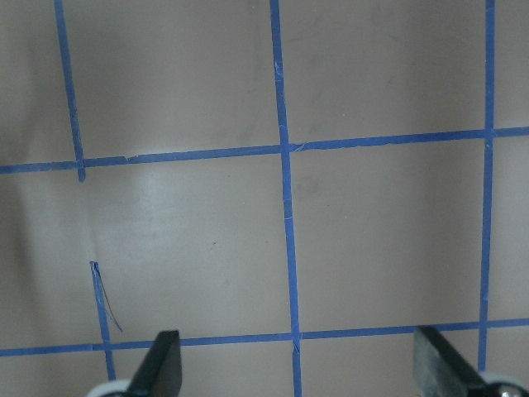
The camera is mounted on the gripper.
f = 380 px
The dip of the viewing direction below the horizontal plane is 80°.
